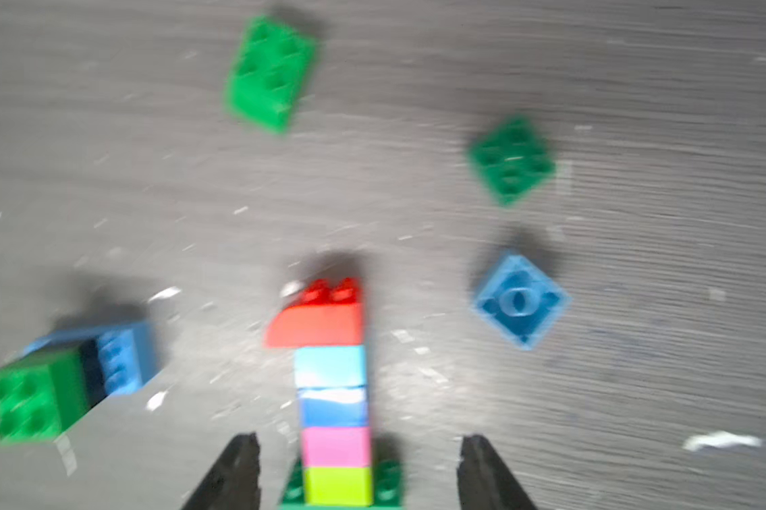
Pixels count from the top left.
To stop the curved green brick near (37, 401) from being pushed sideways into the green square brick near (276, 54), which side of the curved green brick near (37, 401) should a stopper go on, right or left, as the camera sees it?
Answer:
right
For someone behind the camera facing the same way, is the curved green brick near (37, 401) on their left-hand side?
Answer:
yes
To close the gap between the green square brick near (276, 54) and the light blue brick near (523, 299) by moving only the light blue brick near (523, 299), which way should the arm slide it in the image, left or right?
Answer:
left
Which way should the light blue brick near (523, 299) slide to reach the nearer side edge of the photo, right or left?
Answer:
right
